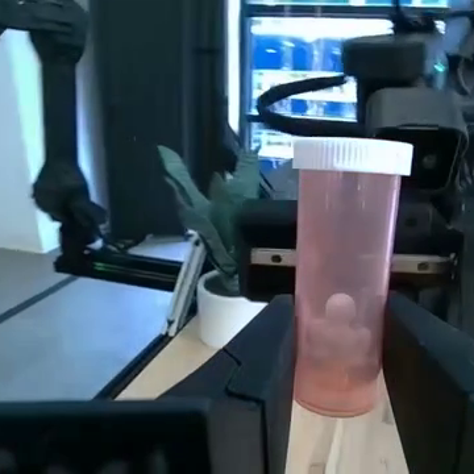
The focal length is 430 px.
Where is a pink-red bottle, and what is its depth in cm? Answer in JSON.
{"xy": [353, 169], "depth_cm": 8.4}
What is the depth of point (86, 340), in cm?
200.3
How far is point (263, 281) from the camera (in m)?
0.228
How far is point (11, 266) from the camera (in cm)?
269.5
